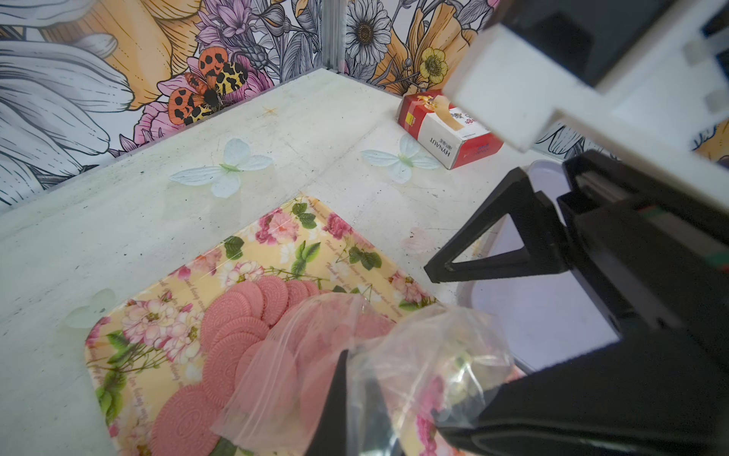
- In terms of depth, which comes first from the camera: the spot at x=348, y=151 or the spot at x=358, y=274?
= spot at x=358, y=274
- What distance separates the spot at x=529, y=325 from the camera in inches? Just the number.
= 9.2
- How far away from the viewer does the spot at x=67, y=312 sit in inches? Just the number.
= 8.2
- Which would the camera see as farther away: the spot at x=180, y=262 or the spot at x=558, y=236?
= spot at x=180, y=262
